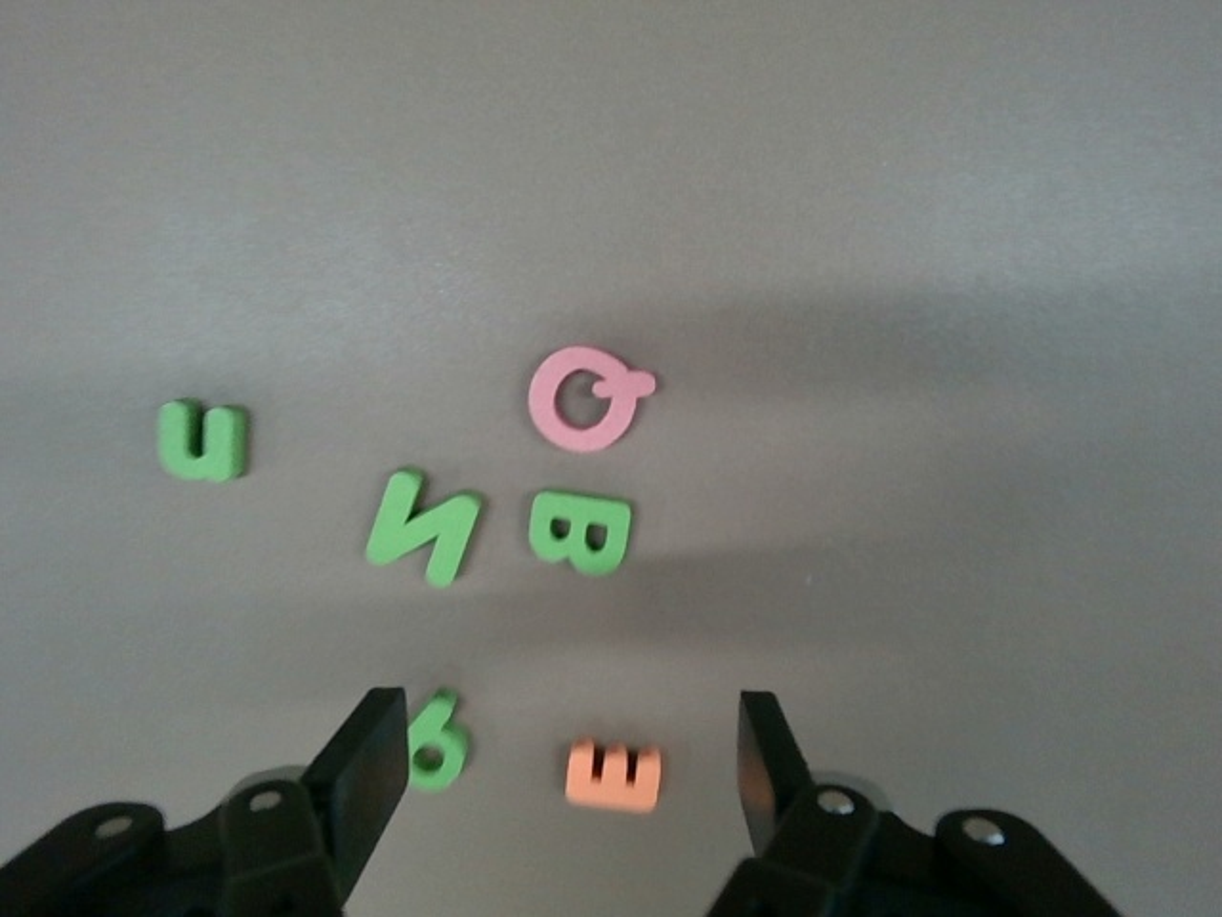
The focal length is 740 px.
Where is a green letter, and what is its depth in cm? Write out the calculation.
Location: (401, 533)
Edge pixels: (379, 511), (467, 543)
Apparent size = sqrt((467 - 379)^2 + (543 - 511)^2) = 94 px
Real size: about 3.0 cm
Depth = focal length * real size / apparent size = 740 * 3.0 / 94 = 23.6 cm
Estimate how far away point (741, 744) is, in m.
0.150
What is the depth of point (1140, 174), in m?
0.223
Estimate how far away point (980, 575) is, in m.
0.248
